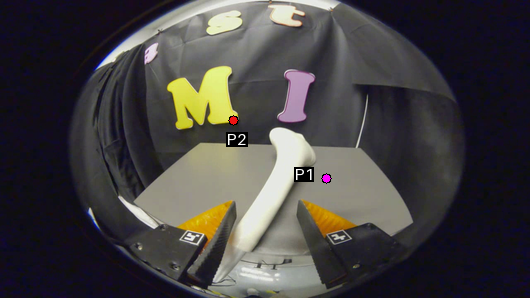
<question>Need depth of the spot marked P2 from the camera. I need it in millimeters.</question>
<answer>581</answer>
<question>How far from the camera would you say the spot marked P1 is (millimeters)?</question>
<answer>210</answer>
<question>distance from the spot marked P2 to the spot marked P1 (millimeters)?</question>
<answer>504</answer>
